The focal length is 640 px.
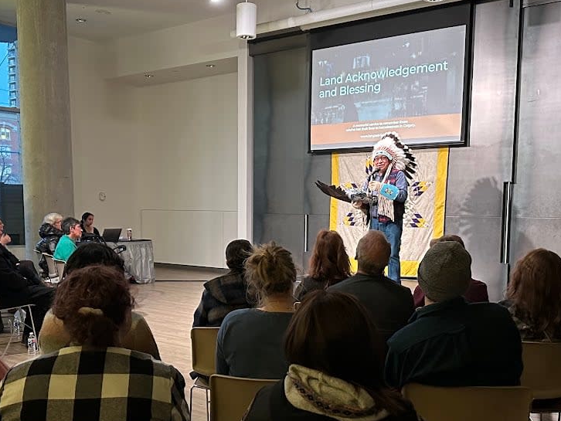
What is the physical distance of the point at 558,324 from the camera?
2.90m

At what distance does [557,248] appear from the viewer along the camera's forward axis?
7473 millimetres

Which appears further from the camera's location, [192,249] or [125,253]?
[192,249]

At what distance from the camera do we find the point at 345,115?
9.09 m

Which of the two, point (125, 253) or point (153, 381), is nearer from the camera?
point (153, 381)

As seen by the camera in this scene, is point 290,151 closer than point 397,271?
No

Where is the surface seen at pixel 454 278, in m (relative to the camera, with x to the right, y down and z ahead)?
(0.64, 0.25, 2.37)

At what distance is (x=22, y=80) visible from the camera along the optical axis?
8.57 meters

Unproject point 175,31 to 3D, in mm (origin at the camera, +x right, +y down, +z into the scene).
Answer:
(-1817, -3051, 11117)

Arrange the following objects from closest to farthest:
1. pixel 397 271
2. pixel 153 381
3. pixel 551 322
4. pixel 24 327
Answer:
1. pixel 153 381
2. pixel 551 322
3. pixel 24 327
4. pixel 397 271

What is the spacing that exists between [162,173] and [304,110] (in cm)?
407

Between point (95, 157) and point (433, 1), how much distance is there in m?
7.44

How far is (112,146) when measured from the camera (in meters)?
12.3

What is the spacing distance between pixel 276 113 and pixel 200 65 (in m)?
2.01

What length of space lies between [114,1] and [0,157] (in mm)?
3304

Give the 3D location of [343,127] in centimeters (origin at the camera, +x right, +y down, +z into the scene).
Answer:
(87, -115, 909)

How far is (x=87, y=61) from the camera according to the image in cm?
1183

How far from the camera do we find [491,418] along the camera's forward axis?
220 centimetres

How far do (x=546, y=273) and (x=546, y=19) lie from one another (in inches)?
221

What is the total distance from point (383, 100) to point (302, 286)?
548 cm

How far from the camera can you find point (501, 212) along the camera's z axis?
25.8 ft

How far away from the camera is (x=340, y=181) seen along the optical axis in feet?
29.9

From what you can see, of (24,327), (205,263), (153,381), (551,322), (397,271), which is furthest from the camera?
(205,263)
